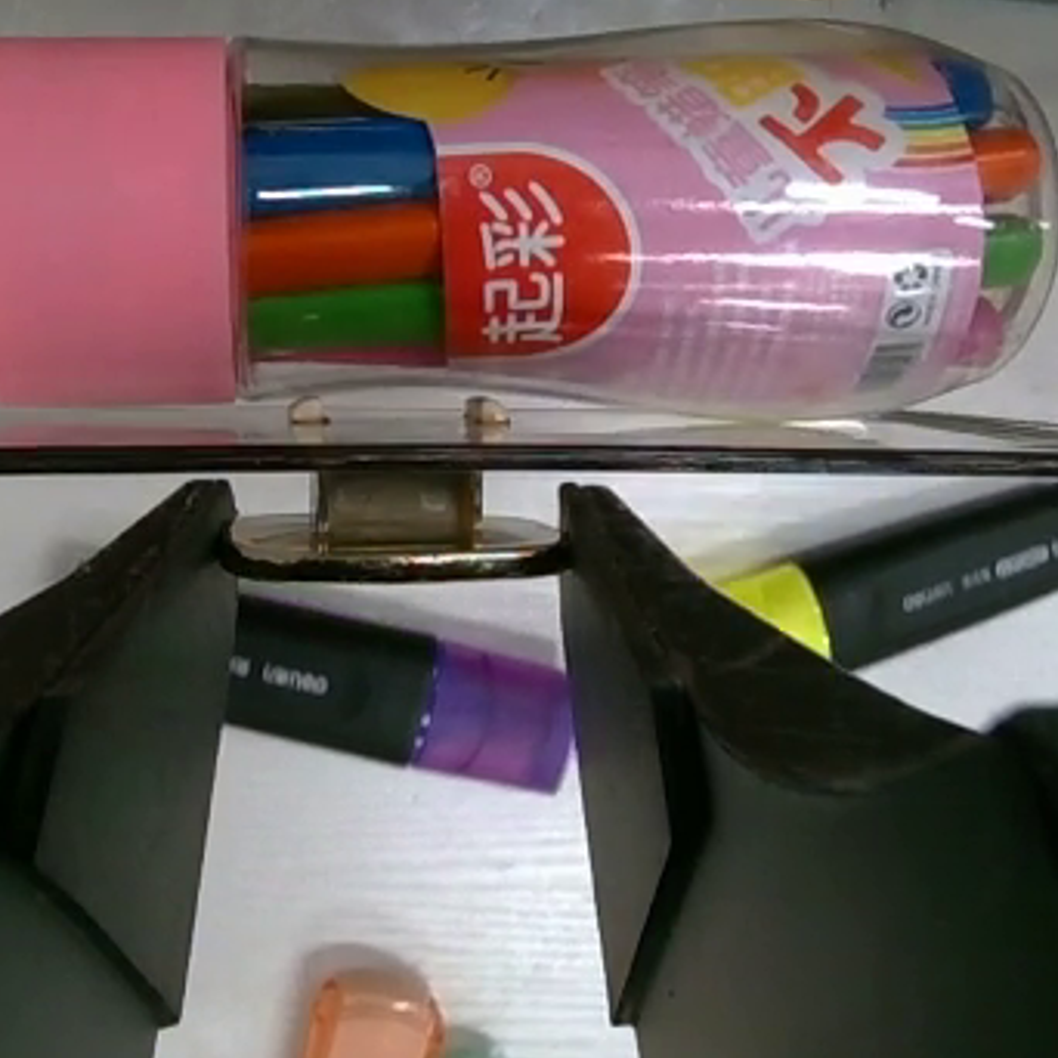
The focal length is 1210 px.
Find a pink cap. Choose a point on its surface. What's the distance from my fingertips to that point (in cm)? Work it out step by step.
Where the fingertips would meet: pixel (394, 508), depth ≈ 14.9 cm
Pink cap: pixel (66, 165), depth ≈ 11.9 cm
Ahead = object depth - fingertip depth = 11.9 - 14.9 = -3.0 cm
Right of the fingertips ≈ -3.1 cm
Down from the fingertips ≈ -3.7 cm
Straight-line distance = √(ahead² + right² + down²) = √((-3.0)² + (-3.1)² + (-3.7)²) = 5.7 cm
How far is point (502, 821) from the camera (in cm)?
25.7
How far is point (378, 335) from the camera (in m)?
0.13
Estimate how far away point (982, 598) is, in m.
0.26
